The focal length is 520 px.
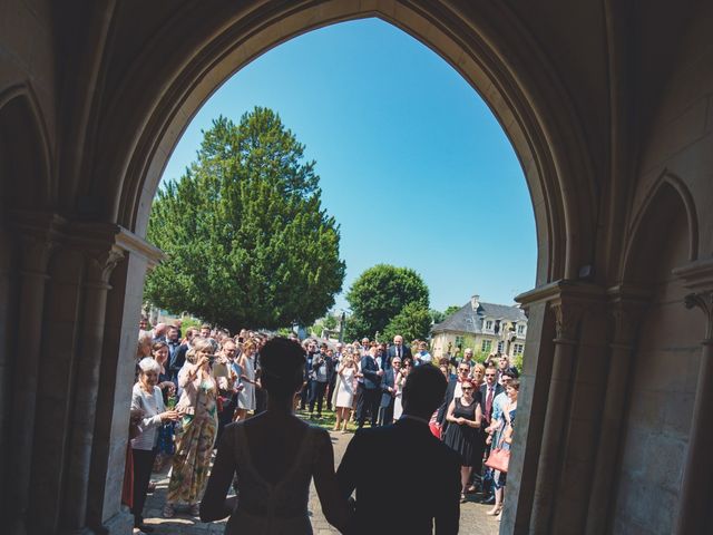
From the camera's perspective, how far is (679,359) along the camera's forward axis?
10.8ft

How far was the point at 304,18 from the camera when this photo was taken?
4520 mm

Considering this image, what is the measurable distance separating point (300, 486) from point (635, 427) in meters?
2.88

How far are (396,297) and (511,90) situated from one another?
41.8 m

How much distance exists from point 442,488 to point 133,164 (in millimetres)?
3321

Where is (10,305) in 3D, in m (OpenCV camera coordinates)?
(-2.33, 0.26, 3.47)

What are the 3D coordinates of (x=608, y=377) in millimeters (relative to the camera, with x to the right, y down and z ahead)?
(1919, 835, 3918)

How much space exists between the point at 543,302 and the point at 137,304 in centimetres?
334

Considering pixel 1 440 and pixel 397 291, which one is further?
pixel 397 291

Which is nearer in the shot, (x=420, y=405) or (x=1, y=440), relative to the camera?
(x=420, y=405)

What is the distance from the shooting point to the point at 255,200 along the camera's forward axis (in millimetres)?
23016

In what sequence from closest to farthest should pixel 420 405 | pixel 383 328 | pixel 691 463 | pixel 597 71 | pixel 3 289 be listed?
pixel 420 405 → pixel 691 463 → pixel 3 289 → pixel 597 71 → pixel 383 328

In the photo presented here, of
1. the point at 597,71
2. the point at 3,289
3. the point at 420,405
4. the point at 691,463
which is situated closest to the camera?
the point at 420,405

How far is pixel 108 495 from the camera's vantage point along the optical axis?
389 centimetres

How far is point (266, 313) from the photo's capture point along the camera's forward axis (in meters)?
22.5

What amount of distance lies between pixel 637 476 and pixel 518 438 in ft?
3.16

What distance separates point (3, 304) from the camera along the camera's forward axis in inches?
134

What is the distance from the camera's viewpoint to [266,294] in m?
22.5

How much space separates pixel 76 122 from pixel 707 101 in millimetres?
4212

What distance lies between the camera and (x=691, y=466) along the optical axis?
2746 millimetres

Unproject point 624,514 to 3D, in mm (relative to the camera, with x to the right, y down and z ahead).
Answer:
(1893, 1743, 3639)

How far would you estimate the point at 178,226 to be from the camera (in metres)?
23.5

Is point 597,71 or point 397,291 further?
point 397,291
